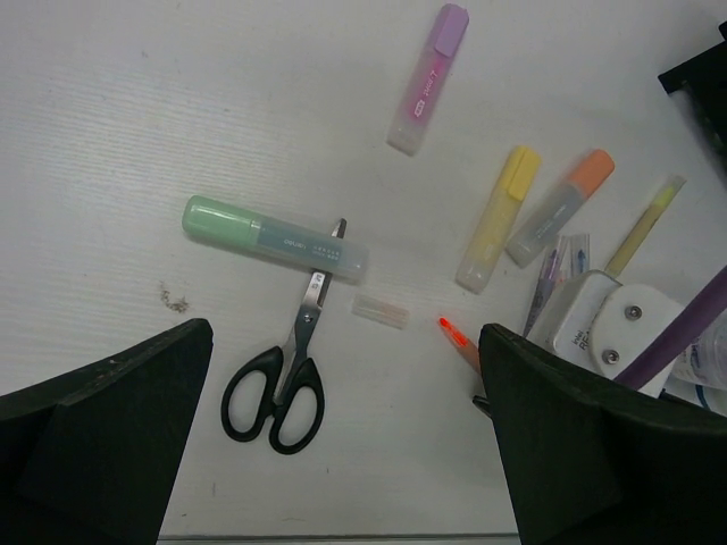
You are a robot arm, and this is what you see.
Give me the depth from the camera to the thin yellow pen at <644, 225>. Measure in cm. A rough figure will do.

Roughly 37 cm.

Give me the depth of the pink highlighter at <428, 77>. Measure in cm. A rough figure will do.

Roughly 32 cm.

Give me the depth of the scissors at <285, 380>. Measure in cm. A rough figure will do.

Roughly 28 cm.

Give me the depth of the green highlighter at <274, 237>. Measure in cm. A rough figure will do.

Roughly 27 cm.

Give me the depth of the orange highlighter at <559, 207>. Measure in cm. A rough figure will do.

Roughly 34 cm.

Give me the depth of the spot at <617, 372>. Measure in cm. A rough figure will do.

Roughly 16 cm.

